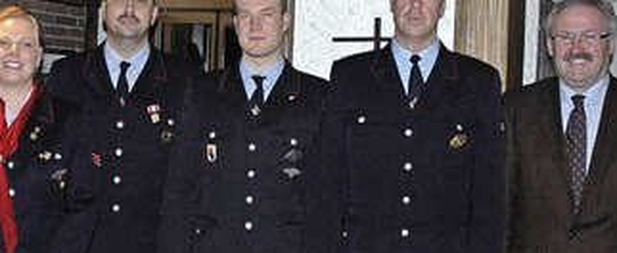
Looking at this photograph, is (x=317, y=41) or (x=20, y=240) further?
(x=317, y=41)

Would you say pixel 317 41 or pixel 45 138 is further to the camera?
pixel 317 41

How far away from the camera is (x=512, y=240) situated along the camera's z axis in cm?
379

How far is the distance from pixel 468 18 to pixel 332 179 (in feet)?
3.84

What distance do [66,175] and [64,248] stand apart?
0.77 ft

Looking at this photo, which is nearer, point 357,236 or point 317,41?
point 357,236

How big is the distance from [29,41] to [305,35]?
1.42m

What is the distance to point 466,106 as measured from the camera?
370cm

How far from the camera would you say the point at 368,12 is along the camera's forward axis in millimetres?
4853

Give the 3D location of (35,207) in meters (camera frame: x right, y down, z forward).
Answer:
(-0.85, 0.25, 3.81)

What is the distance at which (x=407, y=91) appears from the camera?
3726 mm

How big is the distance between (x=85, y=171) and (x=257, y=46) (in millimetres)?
687

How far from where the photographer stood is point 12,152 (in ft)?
12.5

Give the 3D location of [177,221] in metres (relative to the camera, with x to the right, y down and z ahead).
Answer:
(-0.41, 0.30, 3.85)

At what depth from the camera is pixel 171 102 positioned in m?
4.23

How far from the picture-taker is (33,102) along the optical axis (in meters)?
3.88

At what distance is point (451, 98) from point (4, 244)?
4.70 feet

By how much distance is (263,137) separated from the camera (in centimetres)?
382

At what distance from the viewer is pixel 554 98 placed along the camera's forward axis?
378 centimetres

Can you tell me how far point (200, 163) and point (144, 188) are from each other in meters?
0.37

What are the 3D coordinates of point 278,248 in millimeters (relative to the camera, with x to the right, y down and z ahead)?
(-91, 373, 3792)
